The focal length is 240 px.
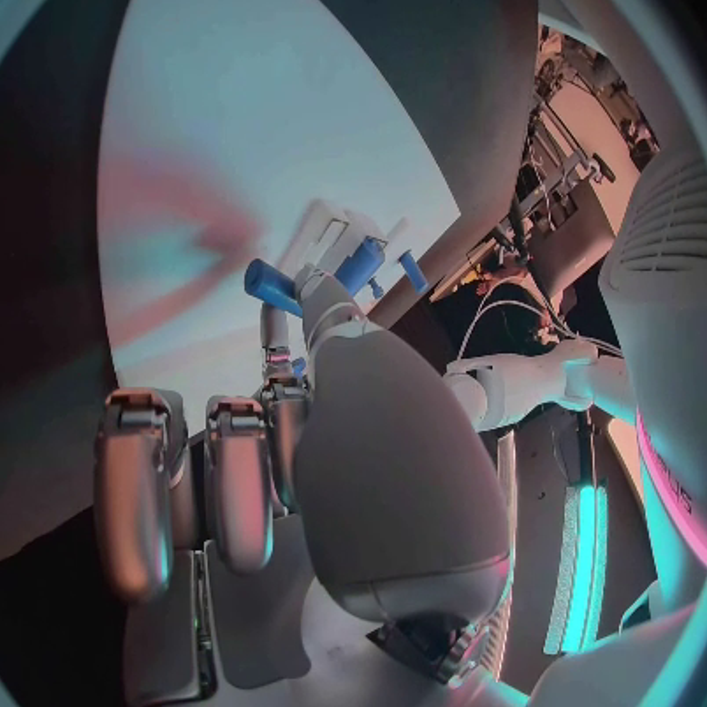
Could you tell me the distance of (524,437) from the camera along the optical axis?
8.740ft

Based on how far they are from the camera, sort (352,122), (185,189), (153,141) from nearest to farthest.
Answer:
(153,141)
(185,189)
(352,122)

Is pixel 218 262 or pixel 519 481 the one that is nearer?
pixel 218 262

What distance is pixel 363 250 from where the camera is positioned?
0.16m

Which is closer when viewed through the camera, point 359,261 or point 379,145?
point 379,145

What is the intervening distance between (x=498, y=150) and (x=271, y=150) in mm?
283

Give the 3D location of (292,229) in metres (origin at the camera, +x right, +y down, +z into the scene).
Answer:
(-0.035, -0.061, 0.133)

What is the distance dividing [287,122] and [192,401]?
0.23 m

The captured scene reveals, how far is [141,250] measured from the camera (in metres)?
0.07

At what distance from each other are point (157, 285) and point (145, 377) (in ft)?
0.24

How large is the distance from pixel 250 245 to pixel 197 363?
102mm

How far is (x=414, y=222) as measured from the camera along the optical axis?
0.784 ft

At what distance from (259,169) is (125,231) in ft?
0.20

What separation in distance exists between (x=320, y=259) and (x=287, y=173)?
62mm

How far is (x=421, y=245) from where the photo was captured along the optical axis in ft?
1.02

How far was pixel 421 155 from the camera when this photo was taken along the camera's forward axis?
152 mm

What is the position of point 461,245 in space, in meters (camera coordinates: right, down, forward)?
(0.263, -0.208, 0.524)

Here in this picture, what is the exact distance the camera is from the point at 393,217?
0.660 ft

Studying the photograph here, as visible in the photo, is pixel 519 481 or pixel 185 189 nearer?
pixel 185 189

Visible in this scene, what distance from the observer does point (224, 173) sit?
7.7 cm

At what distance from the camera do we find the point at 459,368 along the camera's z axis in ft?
1.30

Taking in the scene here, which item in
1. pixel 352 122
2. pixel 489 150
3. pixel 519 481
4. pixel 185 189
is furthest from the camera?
pixel 519 481

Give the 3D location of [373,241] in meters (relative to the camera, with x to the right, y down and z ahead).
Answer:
(0.016, -0.066, 0.168)
